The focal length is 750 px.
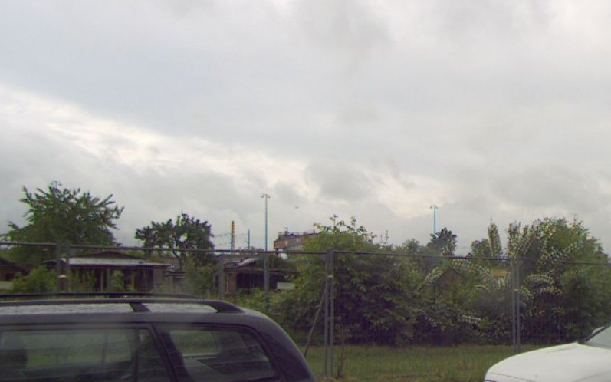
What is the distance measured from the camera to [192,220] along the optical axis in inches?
1652

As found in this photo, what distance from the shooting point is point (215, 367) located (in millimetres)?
4667

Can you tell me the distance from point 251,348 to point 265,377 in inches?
7.3

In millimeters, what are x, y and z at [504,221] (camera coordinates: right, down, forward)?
(6348, 885, 23454)

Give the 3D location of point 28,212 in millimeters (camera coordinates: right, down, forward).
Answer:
(-24168, 2025, 71481)

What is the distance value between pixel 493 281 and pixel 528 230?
174 centimetres

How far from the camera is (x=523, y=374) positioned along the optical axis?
5.98 meters

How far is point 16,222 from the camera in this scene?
6961cm

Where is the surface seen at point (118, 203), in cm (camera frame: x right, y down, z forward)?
(-1705, 133, 7375)

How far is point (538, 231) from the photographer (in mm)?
21803

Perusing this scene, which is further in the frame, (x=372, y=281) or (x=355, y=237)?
(x=355, y=237)

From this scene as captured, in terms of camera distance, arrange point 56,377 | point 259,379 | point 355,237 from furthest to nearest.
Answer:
point 355,237 > point 56,377 > point 259,379

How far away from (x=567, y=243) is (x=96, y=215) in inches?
2271

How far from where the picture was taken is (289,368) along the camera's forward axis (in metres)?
4.59

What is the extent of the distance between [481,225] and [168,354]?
19.5 metres

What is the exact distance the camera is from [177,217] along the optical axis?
42.2 metres

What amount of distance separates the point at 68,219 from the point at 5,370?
6952 cm

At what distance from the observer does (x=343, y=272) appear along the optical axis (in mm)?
18499

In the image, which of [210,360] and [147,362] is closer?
[147,362]

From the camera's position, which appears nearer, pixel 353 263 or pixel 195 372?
pixel 195 372

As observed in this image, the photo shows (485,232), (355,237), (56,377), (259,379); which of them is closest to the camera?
(259,379)

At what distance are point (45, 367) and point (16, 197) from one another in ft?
228

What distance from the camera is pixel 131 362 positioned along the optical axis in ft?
15.2
